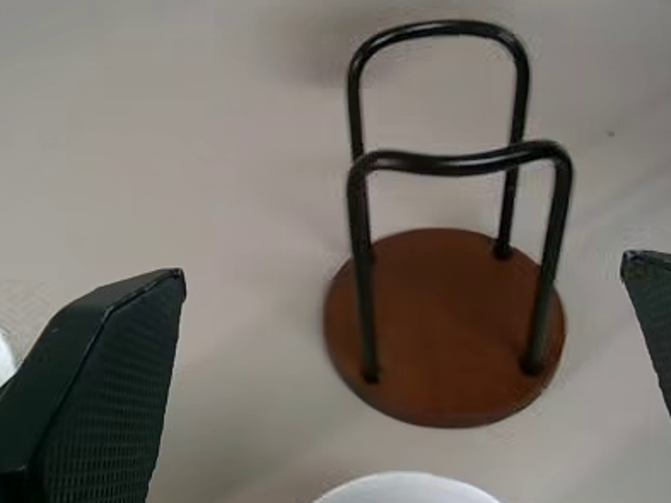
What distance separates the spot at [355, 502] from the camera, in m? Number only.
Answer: 0.153
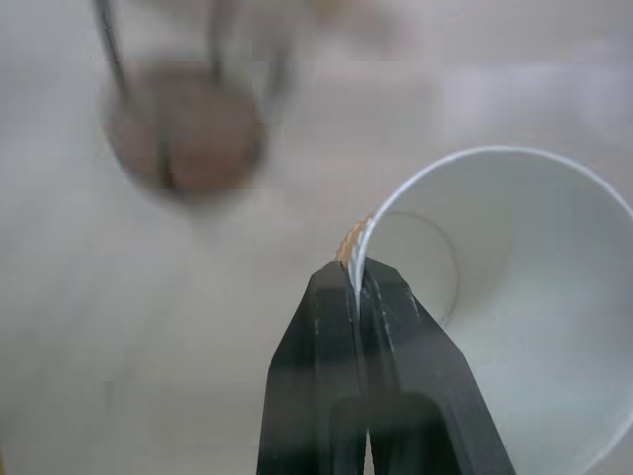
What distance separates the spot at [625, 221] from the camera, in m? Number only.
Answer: 0.088
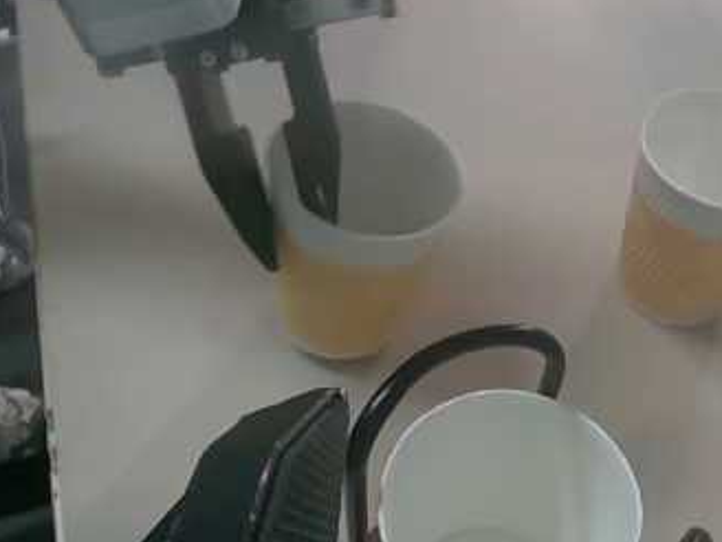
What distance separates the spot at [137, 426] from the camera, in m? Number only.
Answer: 0.356
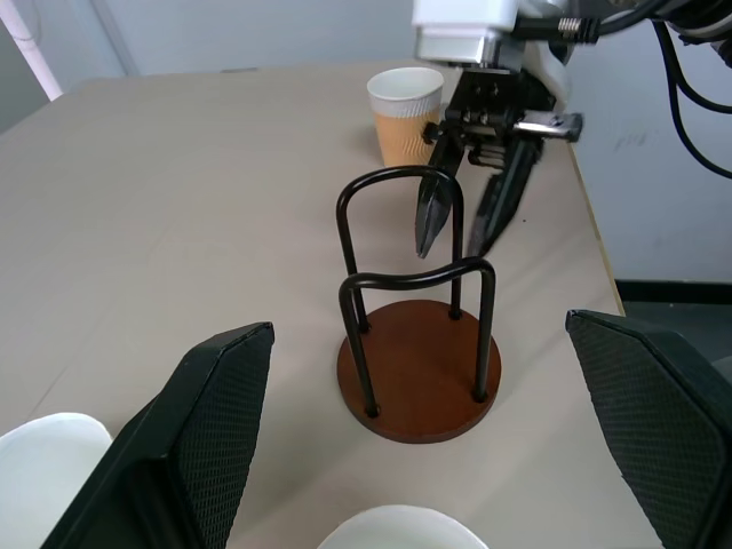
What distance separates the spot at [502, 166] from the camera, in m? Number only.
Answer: 0.266
